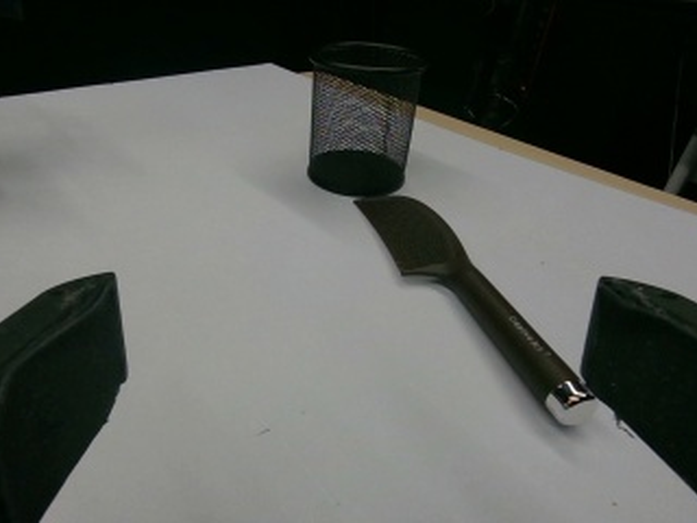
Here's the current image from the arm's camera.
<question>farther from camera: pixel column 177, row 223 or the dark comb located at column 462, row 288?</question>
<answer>pixel column 177, row 223</answer>
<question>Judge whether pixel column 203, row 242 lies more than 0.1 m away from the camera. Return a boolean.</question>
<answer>true</answer>
